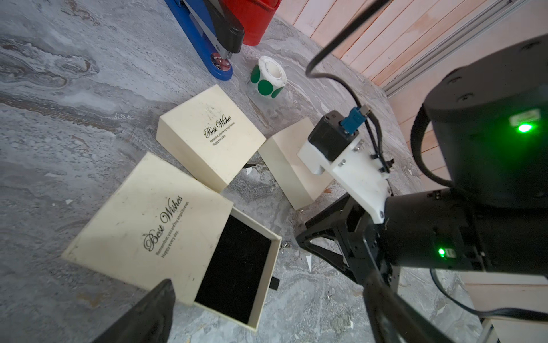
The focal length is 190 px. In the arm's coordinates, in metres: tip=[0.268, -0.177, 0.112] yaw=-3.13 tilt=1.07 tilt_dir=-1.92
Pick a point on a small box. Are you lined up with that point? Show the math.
Small box: pixel (166, 229)
Going straight down, the gripper lands at: (215, 285)
Offset right in the image ≈ -0.045 m
Offset up in the image ≈ 0.033 m
Image right, in the arm's axes = (cos(yaw), sin(yaw)) = (cos(-3.13), sin(-3.13)) = (-1.000, -0.012)
Image up, in the arm's axes = (-sin(yaw), cos(yaw)) = (0.012, -1.000)
Move = offset right * image right + offset up * image up = -0.045 * (-1.000, -0.012) + 0.033 * (0.012, -1.000) = (0.045, -0.032) m
Goal = tip + move = (0.268, -0.177) + (0.045, -0.032) = (0.313, -0.209) m
Distance to move = sqrt(0.045^2 + (-0.032)^2) = 0.055 m
Lined up (within 0.02 m)? 0.055 >= 0.02, so no
